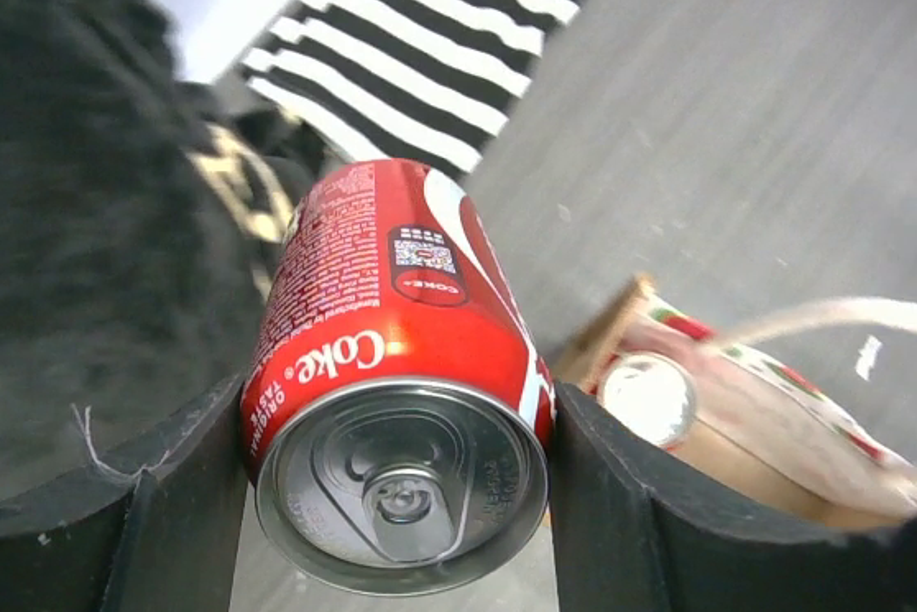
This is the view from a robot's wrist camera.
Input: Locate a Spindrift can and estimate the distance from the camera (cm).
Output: I can't answer that: there isn't a Spindrift can in the photo.
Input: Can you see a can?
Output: yes
